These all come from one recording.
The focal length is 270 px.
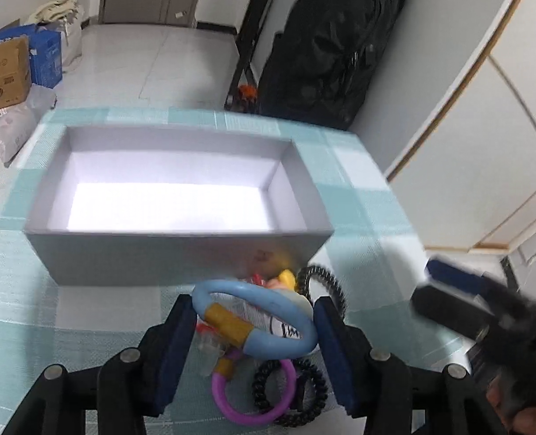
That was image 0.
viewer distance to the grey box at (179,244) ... 136 mm
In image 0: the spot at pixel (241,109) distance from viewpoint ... 1092 mm
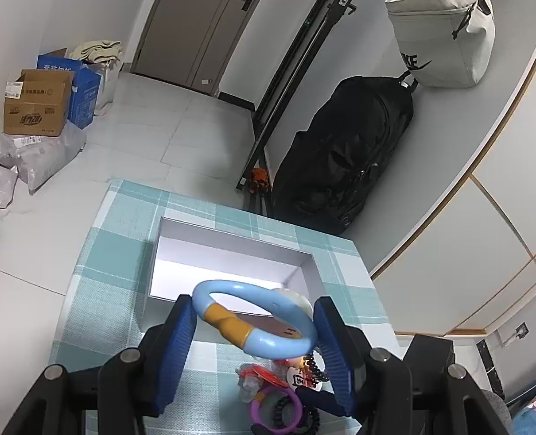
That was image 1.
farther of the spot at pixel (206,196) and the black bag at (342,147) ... The spot at pixel (206,196)
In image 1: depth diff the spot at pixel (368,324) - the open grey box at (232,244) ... 70 mm
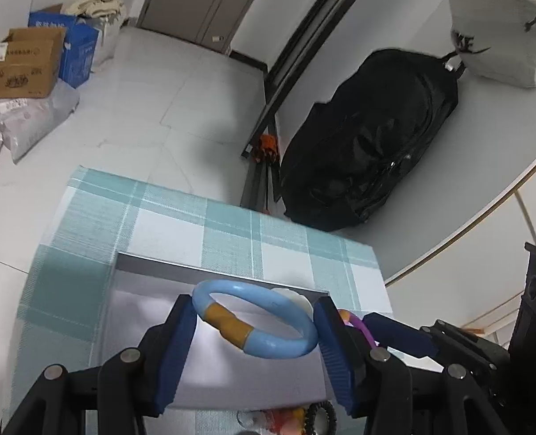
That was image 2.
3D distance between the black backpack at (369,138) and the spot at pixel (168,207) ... 344 mm
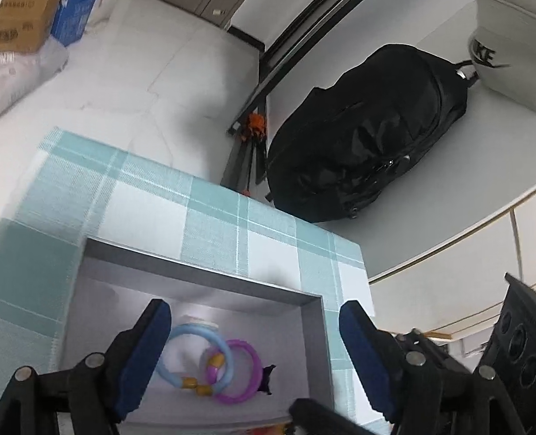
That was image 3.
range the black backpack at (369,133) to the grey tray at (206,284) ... 365 mm
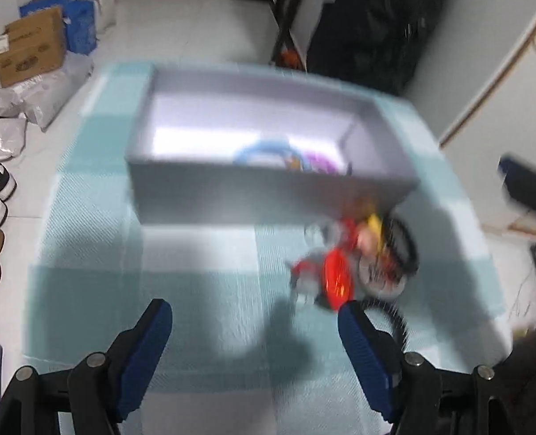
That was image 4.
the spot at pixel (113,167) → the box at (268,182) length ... 119 mm
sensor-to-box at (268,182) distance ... 133 mm
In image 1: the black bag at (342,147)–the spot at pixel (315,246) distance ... 232 mm
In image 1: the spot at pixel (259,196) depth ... 1275 mm
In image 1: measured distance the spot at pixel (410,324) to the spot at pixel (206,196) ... 959 mm
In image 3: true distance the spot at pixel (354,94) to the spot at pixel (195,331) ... 474 mm
